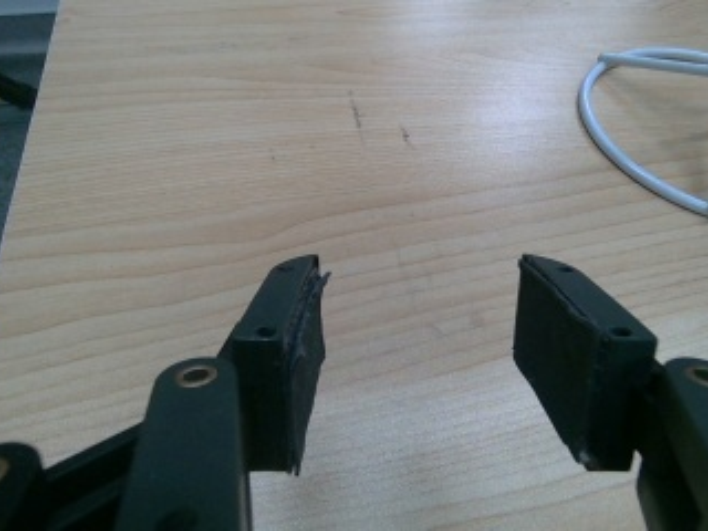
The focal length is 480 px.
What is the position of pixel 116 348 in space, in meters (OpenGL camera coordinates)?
(-0.078, -0.027, -0.161)

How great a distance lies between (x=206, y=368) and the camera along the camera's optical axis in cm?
7.2

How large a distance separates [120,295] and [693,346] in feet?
0.673

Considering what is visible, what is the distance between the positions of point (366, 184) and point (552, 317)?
13.3 centimetres

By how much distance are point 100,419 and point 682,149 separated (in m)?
0.274

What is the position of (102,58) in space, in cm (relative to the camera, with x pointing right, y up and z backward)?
(-13.2, 10.9, -25.6)

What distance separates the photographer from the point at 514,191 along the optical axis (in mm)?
209

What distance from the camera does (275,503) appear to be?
5.31 inches

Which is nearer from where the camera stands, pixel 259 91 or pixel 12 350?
pixel 12 350

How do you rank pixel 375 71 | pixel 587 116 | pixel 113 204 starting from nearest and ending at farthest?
pixel 113 204, pixel 587 116, pixel 375 71

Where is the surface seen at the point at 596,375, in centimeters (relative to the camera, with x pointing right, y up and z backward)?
(3.7, -1.7, -7.2)

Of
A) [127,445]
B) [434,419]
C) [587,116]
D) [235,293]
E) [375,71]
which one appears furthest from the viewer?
[375,71]

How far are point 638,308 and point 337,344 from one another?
0.113 meters

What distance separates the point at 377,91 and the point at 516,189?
90mm

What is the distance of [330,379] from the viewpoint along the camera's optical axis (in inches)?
6.16

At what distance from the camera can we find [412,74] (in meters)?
0.258

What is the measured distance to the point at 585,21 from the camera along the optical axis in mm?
300

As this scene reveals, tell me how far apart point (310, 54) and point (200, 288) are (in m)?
0.157

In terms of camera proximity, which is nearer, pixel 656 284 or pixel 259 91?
pixel 656 284

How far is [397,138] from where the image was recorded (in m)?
0.226

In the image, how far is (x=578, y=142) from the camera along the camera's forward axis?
23.0 cm

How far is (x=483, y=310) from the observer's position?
6.82 inches

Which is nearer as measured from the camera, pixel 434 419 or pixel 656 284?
pixel 434 419
